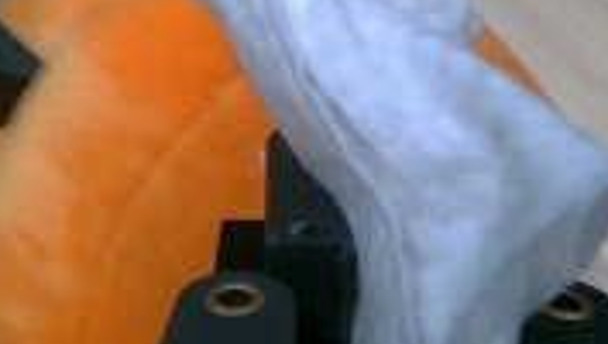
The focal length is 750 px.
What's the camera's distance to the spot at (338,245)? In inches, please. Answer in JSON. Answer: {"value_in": 2.9}
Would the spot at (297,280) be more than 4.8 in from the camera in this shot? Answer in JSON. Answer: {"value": false}
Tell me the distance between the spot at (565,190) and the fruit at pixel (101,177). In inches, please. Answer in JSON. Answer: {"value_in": 2.5}
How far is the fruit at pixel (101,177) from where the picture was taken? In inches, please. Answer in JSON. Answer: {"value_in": 4.2}
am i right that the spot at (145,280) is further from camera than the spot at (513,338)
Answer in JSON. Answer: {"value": true}
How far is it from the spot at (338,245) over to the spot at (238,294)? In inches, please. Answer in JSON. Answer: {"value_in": 0.4}
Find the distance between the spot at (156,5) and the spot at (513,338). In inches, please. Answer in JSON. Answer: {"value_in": 3.2}
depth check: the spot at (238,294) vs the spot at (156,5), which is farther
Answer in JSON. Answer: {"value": "spot at (156,5)"}
